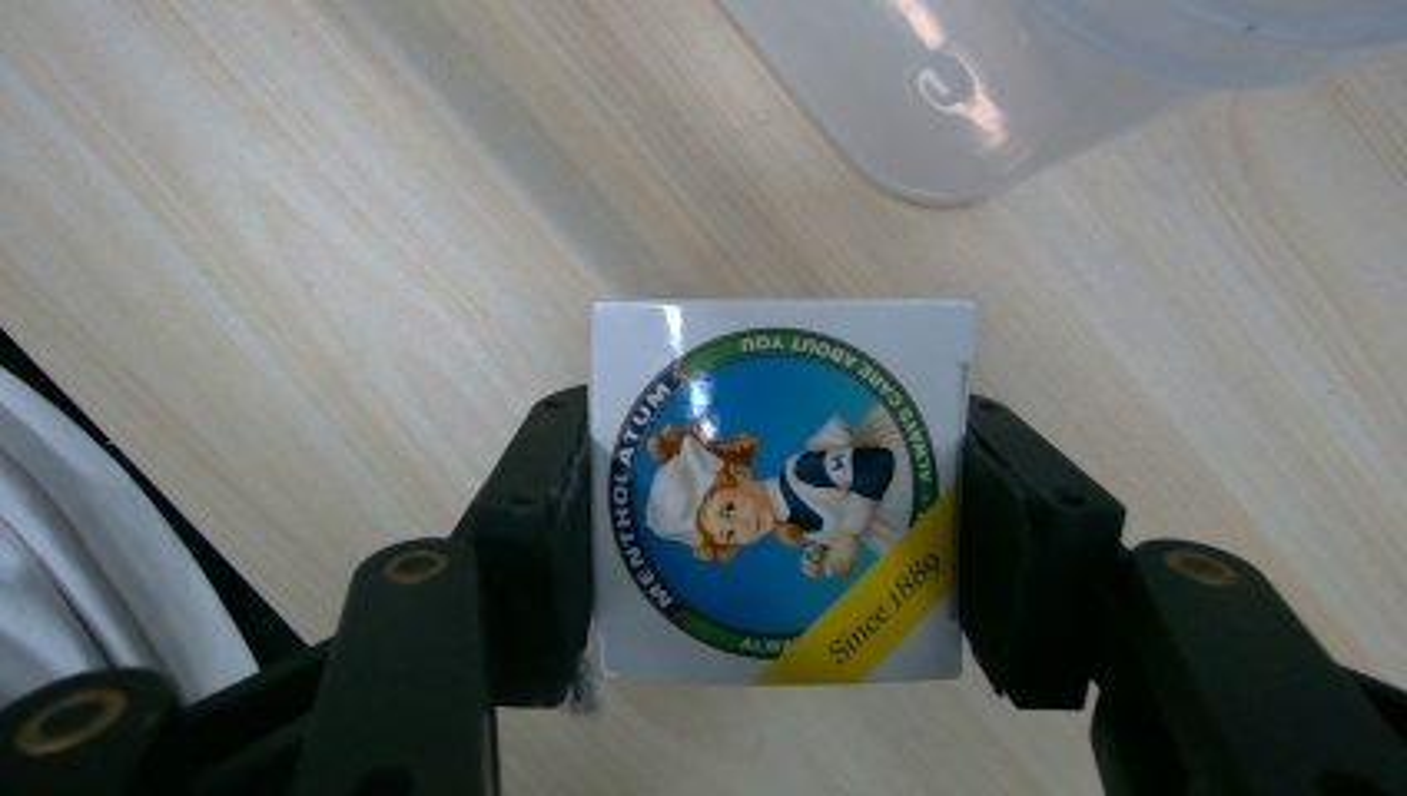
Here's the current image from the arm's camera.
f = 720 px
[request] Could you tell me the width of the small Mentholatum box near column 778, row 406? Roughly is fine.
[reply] 43 millimetres
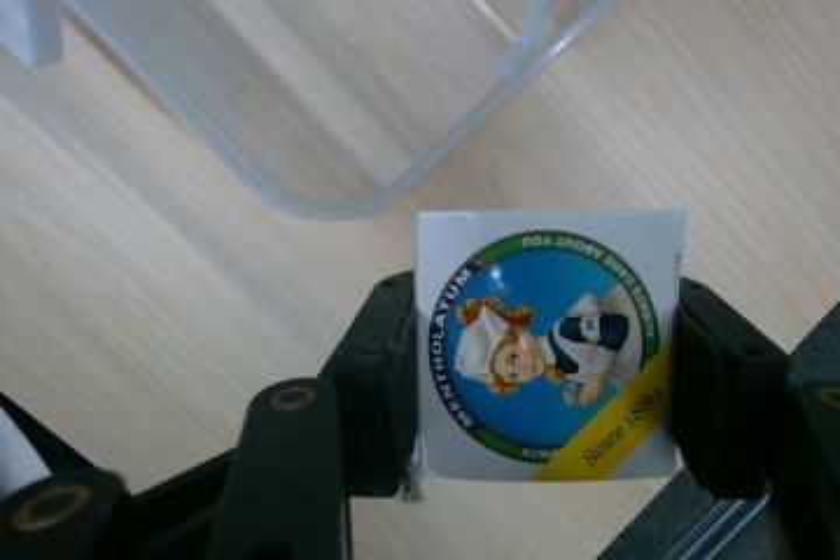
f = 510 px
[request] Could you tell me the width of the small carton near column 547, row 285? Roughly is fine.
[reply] 43 millimetres
